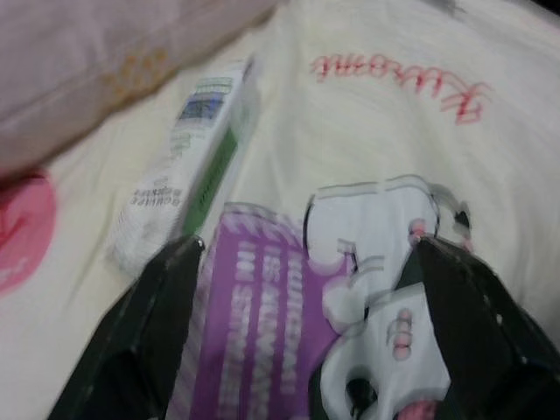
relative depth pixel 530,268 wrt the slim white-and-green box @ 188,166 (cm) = 7
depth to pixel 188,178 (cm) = 17
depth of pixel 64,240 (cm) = 18
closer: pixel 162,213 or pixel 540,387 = pixel 540,387
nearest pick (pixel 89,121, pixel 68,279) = pixel 68,279
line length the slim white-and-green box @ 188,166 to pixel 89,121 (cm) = 8
